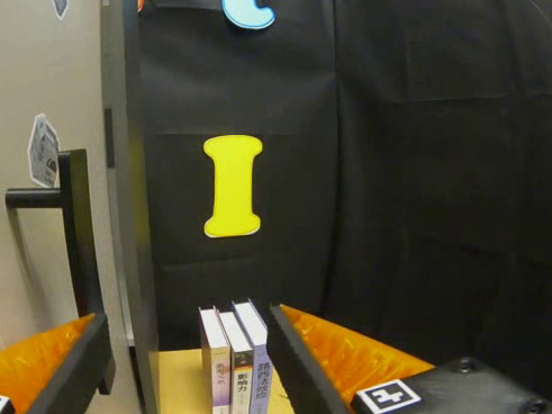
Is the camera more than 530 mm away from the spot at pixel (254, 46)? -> yep
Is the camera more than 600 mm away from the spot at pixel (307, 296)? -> yep
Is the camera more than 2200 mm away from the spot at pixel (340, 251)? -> nope
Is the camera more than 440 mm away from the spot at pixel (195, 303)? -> yep
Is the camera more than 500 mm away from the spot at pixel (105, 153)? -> nope
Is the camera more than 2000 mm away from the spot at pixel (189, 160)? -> nope
